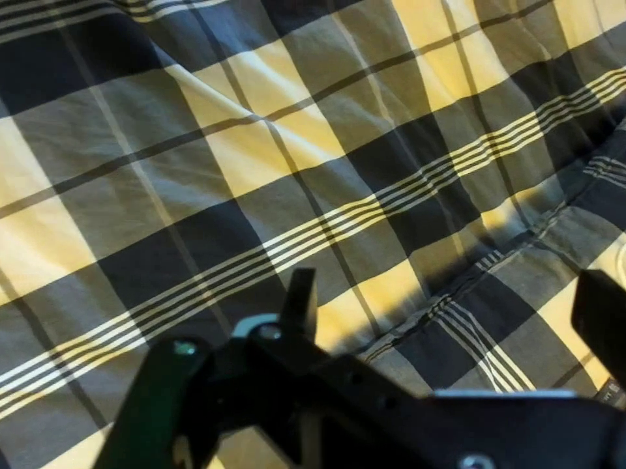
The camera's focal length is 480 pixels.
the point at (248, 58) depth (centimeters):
54.6
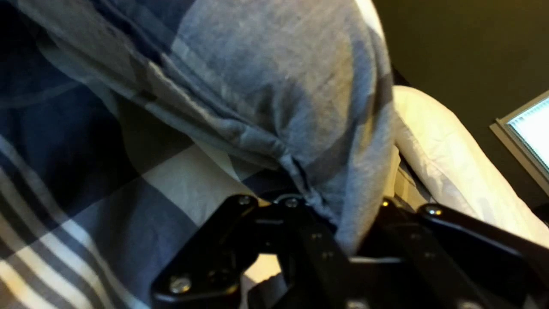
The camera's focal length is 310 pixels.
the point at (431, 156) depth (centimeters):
56.7
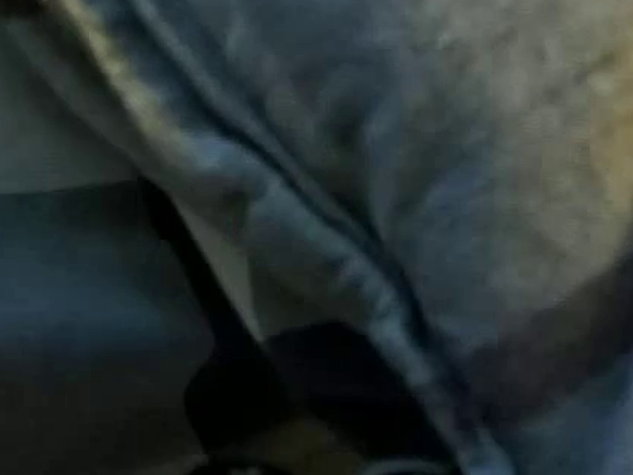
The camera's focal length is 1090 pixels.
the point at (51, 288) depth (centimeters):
22.2
